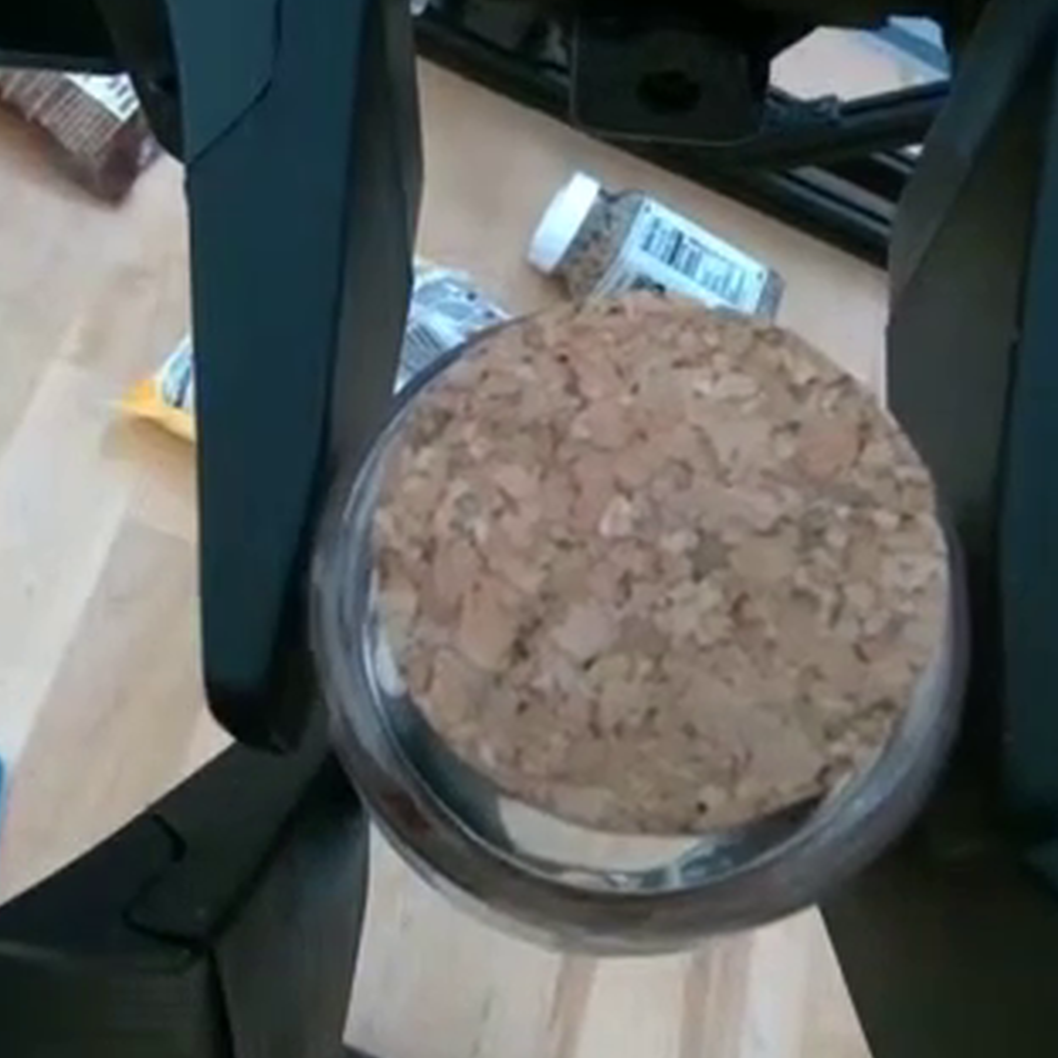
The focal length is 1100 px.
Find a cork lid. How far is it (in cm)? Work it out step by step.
Pixel: (659, 564)
Opposite edges: (374, 564), (947, 564)
Size in the image = 947 - 374 = 573 px
Real size ≈ 3.0 cm
Depth = focal length · real size / size in the image = 1100 · 3.0 / 573 = 5.8 cm
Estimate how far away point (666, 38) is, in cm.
11.1
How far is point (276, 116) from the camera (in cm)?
7.3
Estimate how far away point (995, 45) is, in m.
0.08
